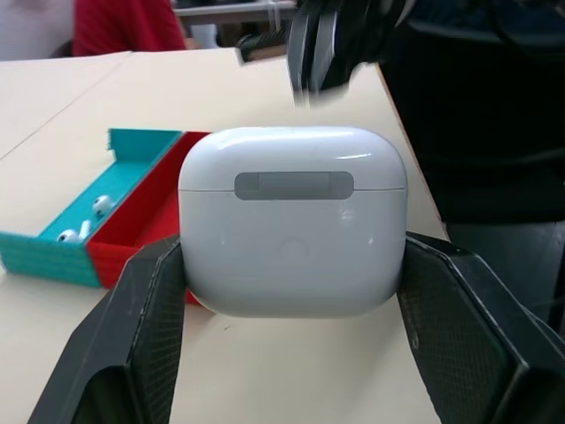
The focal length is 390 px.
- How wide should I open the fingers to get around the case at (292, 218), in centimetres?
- Approx. 5.1 cm.
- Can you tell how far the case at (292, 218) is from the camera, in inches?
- Approx. 3.4 in.
